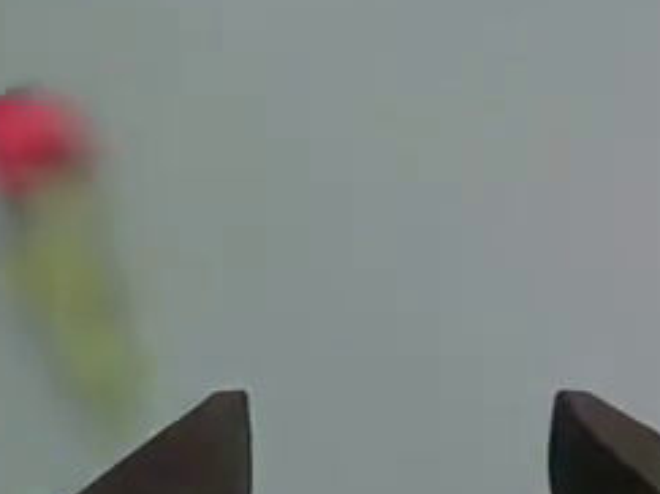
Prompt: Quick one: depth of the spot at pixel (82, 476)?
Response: About 281 mm.

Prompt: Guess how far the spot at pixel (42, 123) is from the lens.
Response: About 309 mm.

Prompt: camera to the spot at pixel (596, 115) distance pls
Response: About 261 mm.

